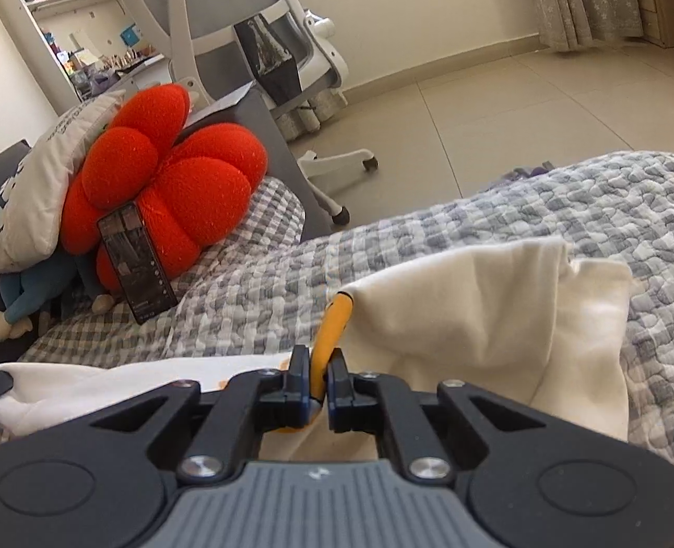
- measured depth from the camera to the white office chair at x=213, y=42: 83.3 cm
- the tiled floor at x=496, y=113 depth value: 137.8 cm
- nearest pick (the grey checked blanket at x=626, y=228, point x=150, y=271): the grey checked blanket at x=626, y=228
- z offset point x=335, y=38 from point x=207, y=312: 144.6 cm
